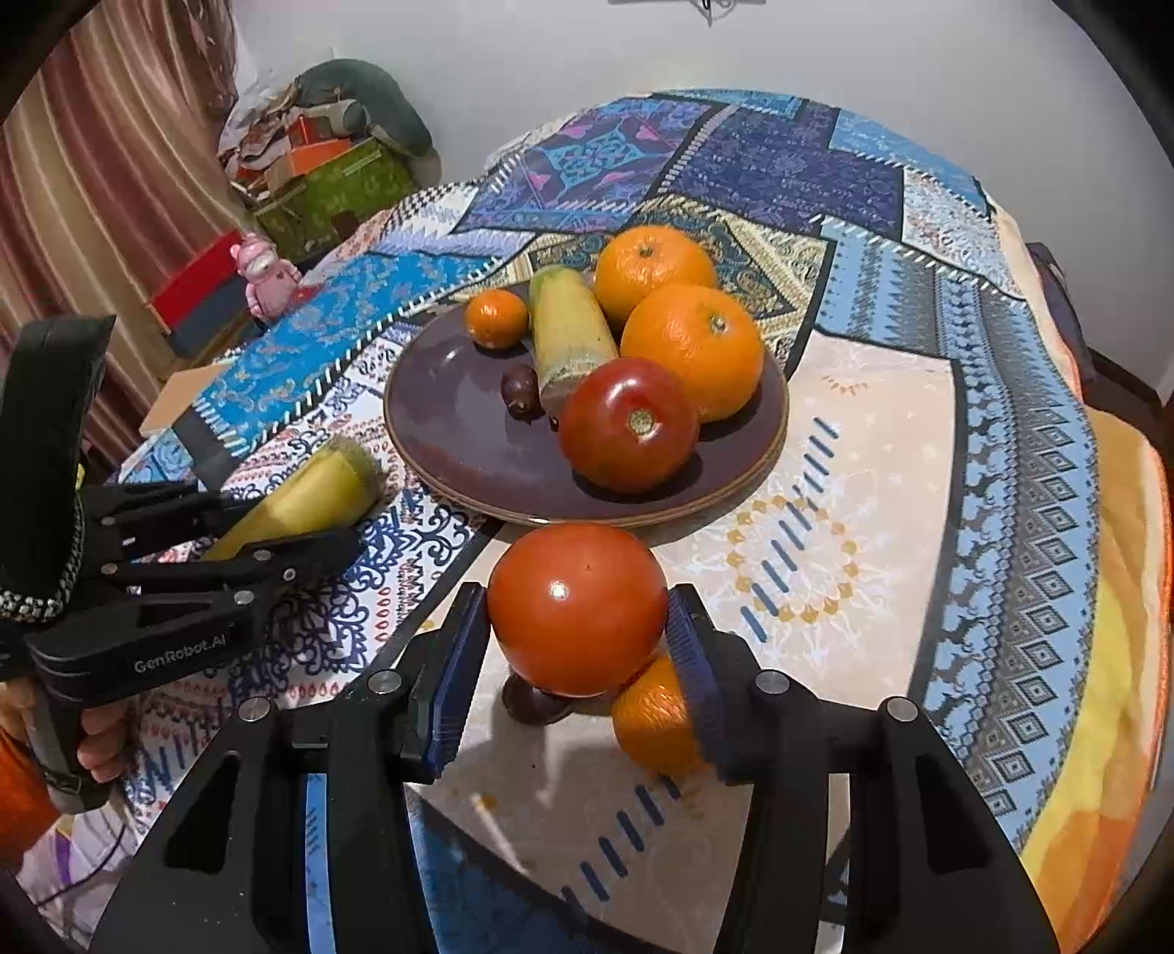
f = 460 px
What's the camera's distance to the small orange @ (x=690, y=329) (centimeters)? around 17.0 cm
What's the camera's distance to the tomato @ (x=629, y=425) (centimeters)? around 14.8 cm
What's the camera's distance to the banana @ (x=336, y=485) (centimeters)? around 17.0 cm
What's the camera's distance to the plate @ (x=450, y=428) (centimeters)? around 20.2 cm
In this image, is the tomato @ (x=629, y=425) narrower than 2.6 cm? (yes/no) no
